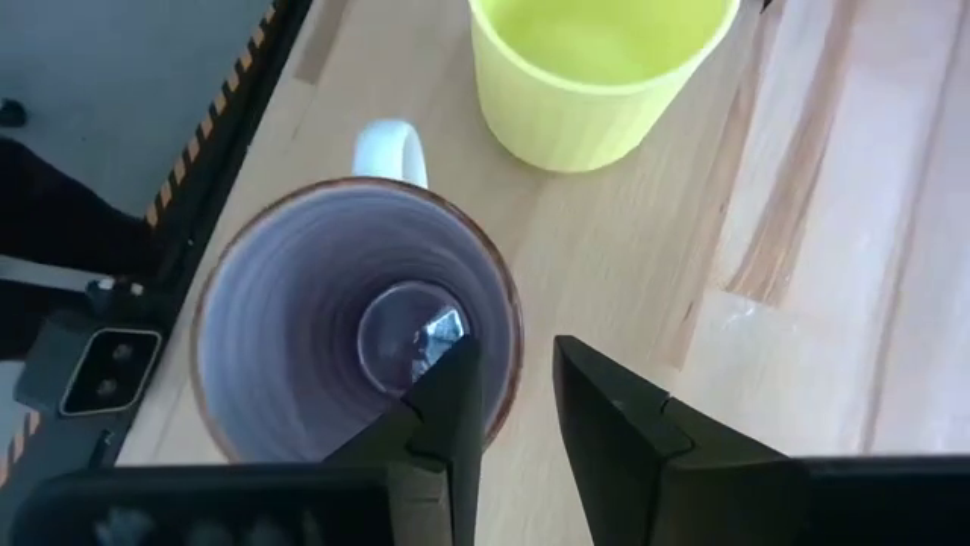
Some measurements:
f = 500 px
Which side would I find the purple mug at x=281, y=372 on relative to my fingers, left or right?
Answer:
left
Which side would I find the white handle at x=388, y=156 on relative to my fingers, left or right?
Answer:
left
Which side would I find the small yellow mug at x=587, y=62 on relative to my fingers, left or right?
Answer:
right
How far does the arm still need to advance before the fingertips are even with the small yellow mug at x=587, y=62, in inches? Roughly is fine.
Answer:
about 7 in
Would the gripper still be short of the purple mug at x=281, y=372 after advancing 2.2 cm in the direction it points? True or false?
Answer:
true
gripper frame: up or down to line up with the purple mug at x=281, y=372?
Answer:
down
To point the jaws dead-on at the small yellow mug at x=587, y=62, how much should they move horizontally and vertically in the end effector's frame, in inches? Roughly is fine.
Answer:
right by 2 in, then up by 3 in
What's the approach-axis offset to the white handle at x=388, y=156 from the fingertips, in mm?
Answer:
about 61 mm
